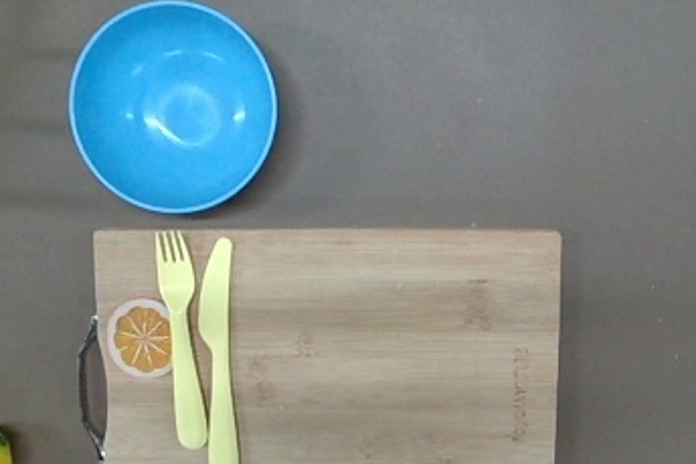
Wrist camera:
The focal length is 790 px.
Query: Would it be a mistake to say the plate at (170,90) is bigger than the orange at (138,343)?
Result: no
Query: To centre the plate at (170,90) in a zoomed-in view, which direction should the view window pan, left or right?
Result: left
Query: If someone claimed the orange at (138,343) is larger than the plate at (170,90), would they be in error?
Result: yes
